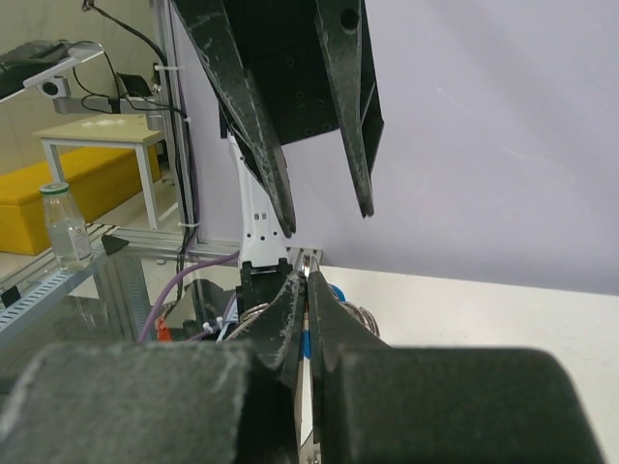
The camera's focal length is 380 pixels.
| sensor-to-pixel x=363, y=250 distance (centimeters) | 81 |
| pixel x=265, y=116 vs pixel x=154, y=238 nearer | pixel x=265, y=116 |
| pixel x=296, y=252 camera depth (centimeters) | 82 |
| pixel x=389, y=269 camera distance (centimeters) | 82 |
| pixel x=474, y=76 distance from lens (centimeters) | 63 |
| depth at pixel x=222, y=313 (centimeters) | 69 |
